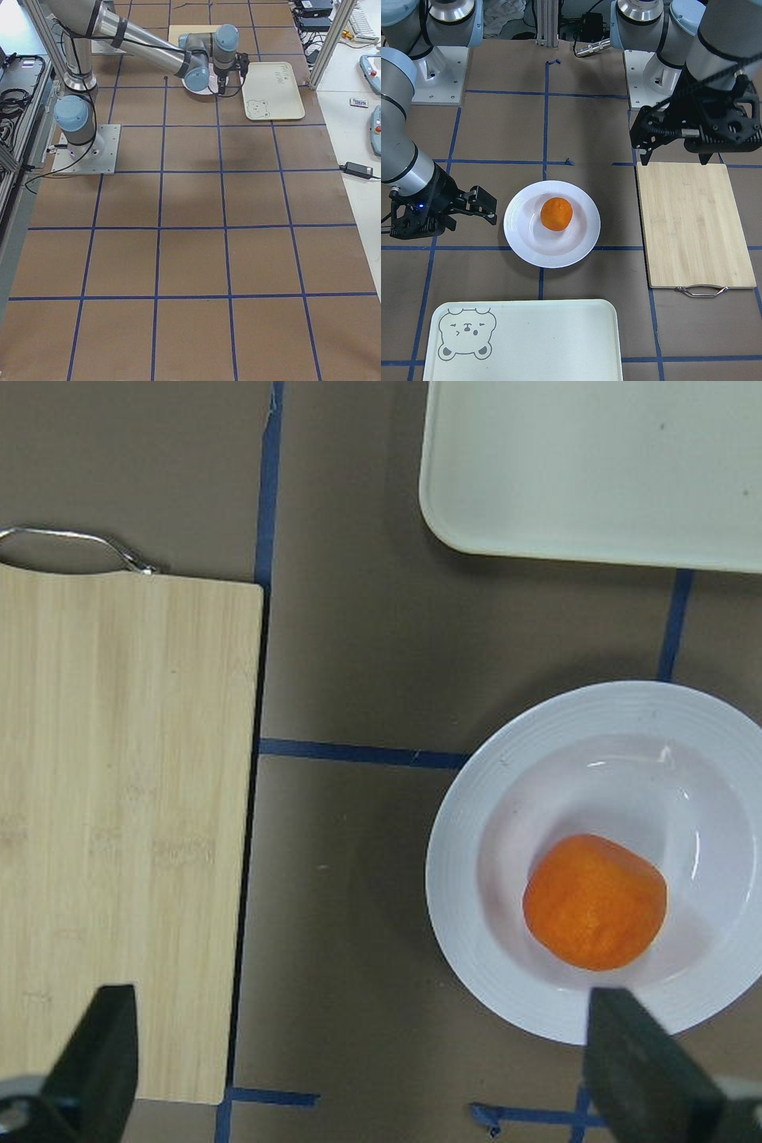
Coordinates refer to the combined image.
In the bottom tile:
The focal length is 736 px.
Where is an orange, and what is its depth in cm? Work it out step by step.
Location: (595, 902)
Edges: (564, 959), (625, 849)
Apparent size = √((625 - 564)² + (959 - 849)²) = 126 px
Physical size ≈ 7.1 cm
Distance from the camera = focal length · physical size / apparent size = 736 · 7.1 / 126 = 41.5 cm
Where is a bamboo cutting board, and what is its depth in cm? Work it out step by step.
Location: (47, 812)
Edges: (10, 1076), (52, 573)
Apparent size = √((52 - 10)² + (1076 - 573)²) = 505 px
Physical size ≈ 32.3 cm
Distance from the camera = focal length · physical size / apparent size = 736 · 32.3 / 505 = 47.1 cm
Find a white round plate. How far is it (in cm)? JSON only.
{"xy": [466, 889], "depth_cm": 43.6}
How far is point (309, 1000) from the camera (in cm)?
48.3
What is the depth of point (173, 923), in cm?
46.2
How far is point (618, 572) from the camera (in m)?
0.425
